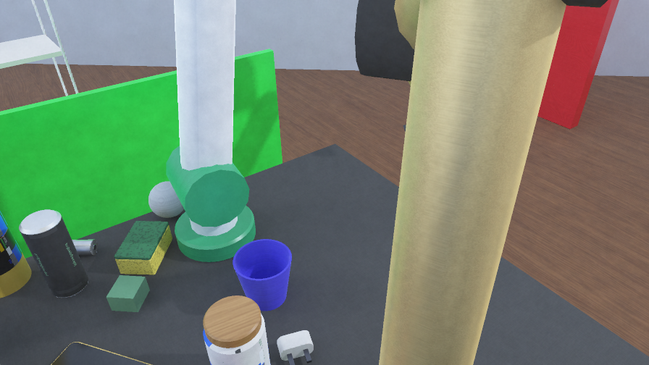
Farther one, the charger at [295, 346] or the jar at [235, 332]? The charger.
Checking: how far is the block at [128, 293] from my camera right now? Around 0.665 m.
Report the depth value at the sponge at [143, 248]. Around 0.729 m.
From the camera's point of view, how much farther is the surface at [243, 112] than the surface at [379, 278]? Around 0.503 m.
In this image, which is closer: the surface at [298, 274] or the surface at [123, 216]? The surface at [298, 274].
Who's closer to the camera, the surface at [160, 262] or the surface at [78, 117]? The surface at [160, 262].
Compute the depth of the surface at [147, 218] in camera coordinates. Around 0.854 m.
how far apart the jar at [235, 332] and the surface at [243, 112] Around 0.813 m.
